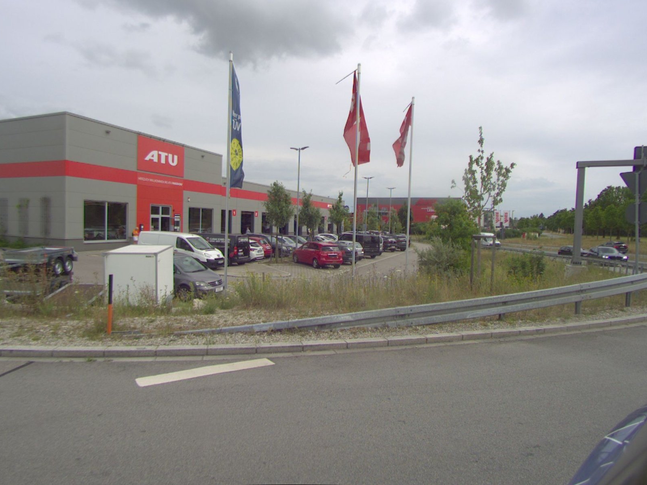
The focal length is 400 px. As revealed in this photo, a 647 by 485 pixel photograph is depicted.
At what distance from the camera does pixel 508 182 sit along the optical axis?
1256 centimetres

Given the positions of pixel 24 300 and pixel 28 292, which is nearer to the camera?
pixel 24 300

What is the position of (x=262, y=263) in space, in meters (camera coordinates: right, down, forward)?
(-3.79, 1.27, 24.50)

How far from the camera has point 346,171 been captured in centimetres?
1638

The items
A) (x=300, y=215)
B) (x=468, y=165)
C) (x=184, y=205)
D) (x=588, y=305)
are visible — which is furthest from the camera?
(x=184, y=205)

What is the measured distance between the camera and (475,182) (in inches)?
493

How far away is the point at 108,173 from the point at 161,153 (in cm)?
574

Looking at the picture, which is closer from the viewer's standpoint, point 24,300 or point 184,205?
point 24,300

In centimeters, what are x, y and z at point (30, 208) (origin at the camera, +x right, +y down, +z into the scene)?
(-2049, -229, 2670)

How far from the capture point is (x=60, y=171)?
25.5 metres

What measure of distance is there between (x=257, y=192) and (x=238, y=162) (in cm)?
3756

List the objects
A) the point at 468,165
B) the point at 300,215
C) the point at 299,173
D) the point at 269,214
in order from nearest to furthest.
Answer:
1. the point at 468,165
2. the point at 269,214
3. the point at 299,173
4. the point at 300,215

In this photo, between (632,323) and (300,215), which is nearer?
(632,323)

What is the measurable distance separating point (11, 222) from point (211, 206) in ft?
56.0

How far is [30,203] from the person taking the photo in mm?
26724

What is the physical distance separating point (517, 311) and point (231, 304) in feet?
21.6

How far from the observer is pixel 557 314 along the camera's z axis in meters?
7.37

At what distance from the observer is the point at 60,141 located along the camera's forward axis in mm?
25379

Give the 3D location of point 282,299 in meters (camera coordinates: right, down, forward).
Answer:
(-0.82, 1.10, 8.03)

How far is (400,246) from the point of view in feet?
150

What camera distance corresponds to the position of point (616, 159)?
88.9 ft

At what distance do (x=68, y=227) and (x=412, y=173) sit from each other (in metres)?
22.7

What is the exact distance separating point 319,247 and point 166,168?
56.9ft
